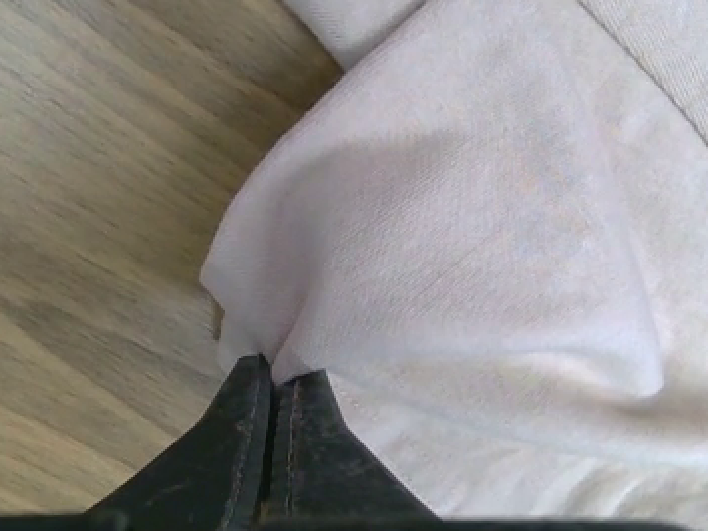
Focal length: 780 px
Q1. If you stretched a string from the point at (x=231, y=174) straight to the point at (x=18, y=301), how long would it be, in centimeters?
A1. 5.2 cm.

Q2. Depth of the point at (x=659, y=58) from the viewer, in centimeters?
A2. 16.0 cm.

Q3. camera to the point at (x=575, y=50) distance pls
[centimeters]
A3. 15.5 cm.

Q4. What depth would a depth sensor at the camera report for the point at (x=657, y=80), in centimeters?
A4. 16.2 cm.

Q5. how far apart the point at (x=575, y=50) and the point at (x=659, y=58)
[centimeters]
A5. 1.9 cm.

